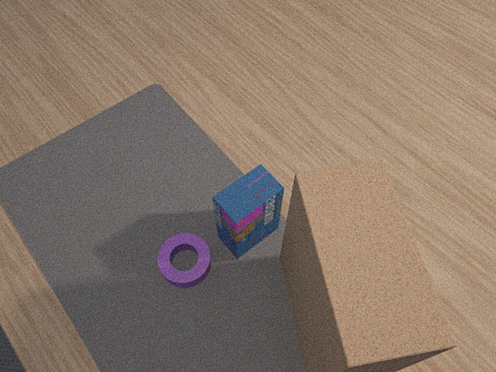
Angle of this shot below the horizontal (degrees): 60
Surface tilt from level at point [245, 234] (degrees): 90
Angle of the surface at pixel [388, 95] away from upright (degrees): 90
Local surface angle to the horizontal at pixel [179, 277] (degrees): 1
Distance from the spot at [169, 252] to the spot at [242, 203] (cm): 11.6
